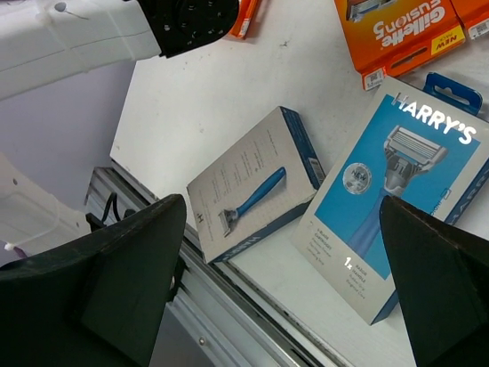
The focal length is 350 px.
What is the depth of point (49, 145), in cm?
69.9
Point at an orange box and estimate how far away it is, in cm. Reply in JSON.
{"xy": [397, 17], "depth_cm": 32.6}
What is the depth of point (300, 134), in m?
0.392
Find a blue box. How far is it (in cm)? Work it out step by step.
Location: (421, 149)
Opposite edges: (326, 278), (465, 88)
Apparent size = sqrt((465 - 326)^2 + (278 - 88)^2) = 235 px
Actual size ≈ 20.3 cm
Depth = focal length * actual size / apparent size = 350 * 20.3 / 235 = 30.2 cm
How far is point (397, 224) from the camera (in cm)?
12.3
